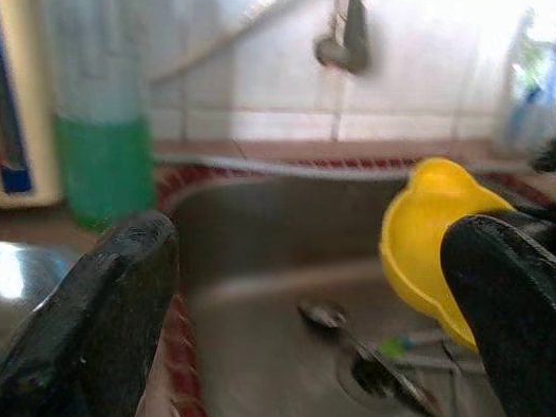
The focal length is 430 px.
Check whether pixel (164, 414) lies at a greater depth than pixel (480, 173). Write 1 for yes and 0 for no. 0
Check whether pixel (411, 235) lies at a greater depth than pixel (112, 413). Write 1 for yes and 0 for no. 1
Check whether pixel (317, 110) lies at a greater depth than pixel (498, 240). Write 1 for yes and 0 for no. 1
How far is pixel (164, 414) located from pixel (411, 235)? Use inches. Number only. 7.3
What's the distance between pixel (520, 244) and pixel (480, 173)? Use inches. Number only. 18.8
